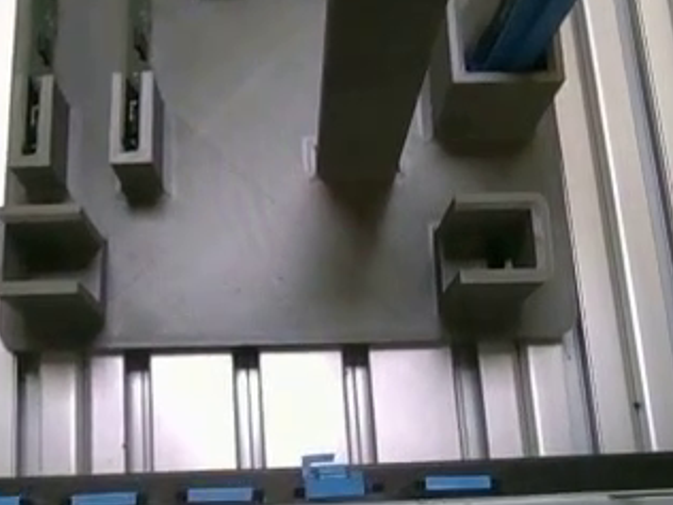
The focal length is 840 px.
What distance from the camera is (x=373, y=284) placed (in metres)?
0.306

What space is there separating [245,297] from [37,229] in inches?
3.00

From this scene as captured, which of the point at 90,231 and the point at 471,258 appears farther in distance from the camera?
the point at 471,258

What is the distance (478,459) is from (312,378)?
6.5 centimetres

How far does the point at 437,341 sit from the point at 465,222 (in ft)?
0.150

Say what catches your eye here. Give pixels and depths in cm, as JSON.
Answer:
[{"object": "grey parts holder", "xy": [233, 265], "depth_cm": 30.5}]

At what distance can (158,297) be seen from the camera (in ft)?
0.982

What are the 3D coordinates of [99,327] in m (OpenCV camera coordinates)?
(-0.084, 0.026, 0.292)

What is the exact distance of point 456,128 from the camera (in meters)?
0.318

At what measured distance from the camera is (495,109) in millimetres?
308

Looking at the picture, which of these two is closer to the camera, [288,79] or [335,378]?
[335,378]

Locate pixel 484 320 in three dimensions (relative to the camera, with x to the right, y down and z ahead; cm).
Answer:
(5.2, 2.4, 30.0)

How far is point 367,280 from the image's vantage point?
0.306 metres

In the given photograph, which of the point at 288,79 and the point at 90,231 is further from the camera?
the point at 288,79

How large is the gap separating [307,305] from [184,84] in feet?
0.327

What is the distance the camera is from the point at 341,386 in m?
0.298

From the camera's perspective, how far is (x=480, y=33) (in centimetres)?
28.9

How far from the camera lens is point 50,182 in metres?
0.296
